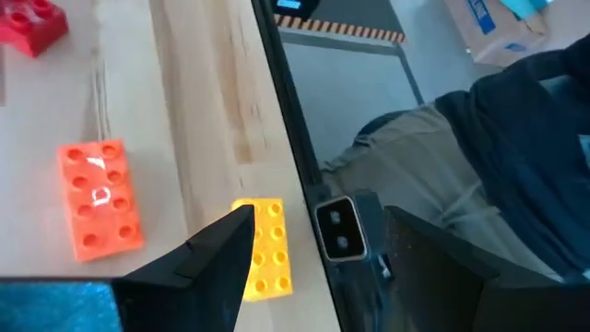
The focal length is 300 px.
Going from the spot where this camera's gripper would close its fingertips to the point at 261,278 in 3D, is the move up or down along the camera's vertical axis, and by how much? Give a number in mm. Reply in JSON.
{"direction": "down", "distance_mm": 50}

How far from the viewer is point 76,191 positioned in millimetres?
158

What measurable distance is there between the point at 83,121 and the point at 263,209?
0.13 meters

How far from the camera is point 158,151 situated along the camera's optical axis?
0.669 ft

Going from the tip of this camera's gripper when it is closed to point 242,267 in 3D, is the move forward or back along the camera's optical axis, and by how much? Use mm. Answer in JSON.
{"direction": "back", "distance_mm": 21}

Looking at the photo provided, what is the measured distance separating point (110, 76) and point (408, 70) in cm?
198.1

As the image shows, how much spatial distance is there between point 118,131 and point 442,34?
2653mm

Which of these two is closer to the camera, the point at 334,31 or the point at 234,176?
the point at 234,176

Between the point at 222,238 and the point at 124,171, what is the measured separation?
0.13 m

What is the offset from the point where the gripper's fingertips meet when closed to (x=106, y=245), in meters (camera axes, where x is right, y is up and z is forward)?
(-0.111, -0.022, 0.048)

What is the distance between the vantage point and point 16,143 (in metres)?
0.17

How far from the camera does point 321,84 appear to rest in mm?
1464

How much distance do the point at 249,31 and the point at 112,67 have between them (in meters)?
0.12

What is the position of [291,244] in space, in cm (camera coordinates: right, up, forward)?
(-0.4, -5.8, 22.7)

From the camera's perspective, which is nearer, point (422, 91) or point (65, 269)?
point (65, 269)

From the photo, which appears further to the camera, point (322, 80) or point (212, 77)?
point (322, 80)

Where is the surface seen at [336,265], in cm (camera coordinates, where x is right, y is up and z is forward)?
(3.0, -7.4, 23.0)

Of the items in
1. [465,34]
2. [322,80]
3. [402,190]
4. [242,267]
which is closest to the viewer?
[242,267]

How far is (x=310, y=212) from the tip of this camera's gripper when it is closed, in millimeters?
132

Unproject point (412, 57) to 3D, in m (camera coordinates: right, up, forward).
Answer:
(0.770, 0.743, 1.984)

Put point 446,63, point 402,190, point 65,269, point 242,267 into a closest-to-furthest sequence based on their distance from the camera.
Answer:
point 242,267, point 65,269, point 402,190, point 446,63

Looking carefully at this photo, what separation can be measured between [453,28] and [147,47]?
9.247ft

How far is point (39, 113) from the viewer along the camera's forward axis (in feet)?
0.59

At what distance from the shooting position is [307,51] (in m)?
1.50

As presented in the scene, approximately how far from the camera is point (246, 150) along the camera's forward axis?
0.771 ft

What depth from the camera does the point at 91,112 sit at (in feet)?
0.63

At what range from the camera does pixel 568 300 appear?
0.04 metres
